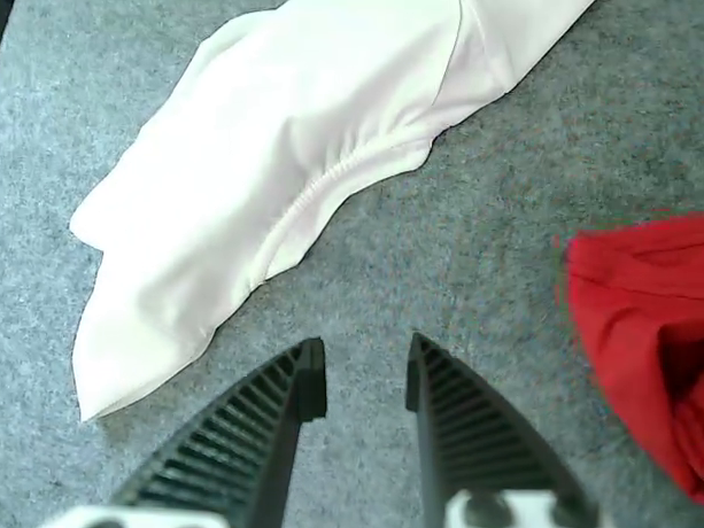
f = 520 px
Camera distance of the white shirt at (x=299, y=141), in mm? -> The camera is 282 mm from the white shirt at (x=299, y=141).
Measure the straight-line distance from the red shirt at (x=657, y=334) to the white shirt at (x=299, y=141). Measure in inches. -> That's roughly 8.0 in.
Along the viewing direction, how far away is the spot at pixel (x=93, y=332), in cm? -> 28.8 cm, roughly.
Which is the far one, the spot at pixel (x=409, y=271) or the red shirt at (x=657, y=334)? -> The spot at pixel (x=409, y=271) is the farther one.
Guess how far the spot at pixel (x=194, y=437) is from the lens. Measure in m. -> 0.095 m from the camera.
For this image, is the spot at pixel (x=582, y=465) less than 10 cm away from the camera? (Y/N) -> N
